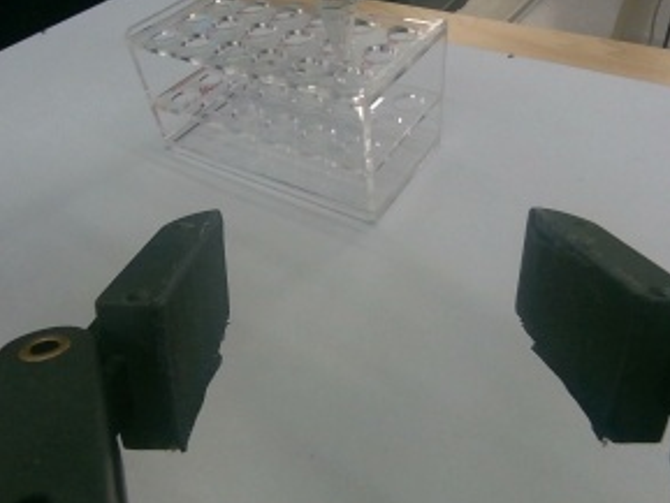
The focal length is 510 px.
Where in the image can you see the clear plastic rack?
(300, 100)

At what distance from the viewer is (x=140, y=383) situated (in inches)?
2.86

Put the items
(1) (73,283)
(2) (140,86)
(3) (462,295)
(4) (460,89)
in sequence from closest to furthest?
(3) (462,295) < (1) (73,283) < (4) (460,89) < (2) (140,86)

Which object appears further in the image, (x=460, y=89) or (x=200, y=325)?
(x=460, y=89)

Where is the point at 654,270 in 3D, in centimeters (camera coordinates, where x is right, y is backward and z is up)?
(4.9, -7.7, -0.3)

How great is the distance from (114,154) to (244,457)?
0.733 feet

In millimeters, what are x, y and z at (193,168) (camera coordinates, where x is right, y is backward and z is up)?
(-85, -305, 50)

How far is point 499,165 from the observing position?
0.284 meters

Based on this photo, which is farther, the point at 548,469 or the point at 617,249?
the point at 548,469

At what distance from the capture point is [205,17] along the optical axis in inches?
11.15

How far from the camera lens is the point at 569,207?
10.13 inches

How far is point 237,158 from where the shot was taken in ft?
0.982

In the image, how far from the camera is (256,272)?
0.244m

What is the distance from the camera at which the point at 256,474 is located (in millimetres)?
178

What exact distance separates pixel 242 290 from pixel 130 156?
5.64 inches

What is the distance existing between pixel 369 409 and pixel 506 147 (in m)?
0.182

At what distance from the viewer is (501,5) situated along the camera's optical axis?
2.059 meters
